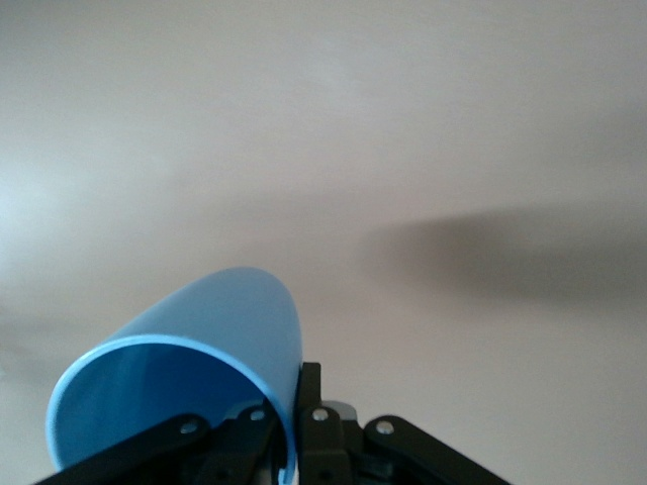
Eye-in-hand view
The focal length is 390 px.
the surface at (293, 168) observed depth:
14 inches.
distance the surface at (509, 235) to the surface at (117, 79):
16 inches.
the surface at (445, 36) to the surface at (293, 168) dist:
6 inches.
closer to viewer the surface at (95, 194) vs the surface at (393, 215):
The surface at (393, 215).
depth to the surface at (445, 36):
10 inches.
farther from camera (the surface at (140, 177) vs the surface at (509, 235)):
The surface at (140, 177).
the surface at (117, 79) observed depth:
16 inches.
